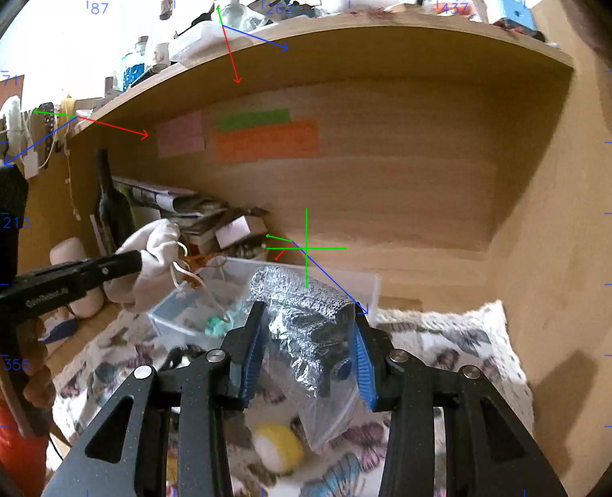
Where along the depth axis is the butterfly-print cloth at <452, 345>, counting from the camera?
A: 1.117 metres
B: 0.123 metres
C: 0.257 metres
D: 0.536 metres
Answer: C
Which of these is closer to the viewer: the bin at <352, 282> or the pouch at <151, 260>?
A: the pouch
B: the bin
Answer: A
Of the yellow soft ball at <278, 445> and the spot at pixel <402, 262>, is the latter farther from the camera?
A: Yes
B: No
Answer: A
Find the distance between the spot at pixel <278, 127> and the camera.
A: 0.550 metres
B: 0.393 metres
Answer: B
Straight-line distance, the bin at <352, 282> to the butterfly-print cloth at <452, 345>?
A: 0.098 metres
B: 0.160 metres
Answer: B
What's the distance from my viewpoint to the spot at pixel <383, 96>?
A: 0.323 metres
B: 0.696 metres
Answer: A
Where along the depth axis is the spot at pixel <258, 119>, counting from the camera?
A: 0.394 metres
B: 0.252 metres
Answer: A
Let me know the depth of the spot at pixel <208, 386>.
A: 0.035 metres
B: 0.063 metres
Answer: B
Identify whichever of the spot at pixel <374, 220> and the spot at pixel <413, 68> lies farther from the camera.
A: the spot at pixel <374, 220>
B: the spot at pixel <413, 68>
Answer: A
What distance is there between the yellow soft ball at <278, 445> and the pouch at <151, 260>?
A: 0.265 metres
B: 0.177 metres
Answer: B
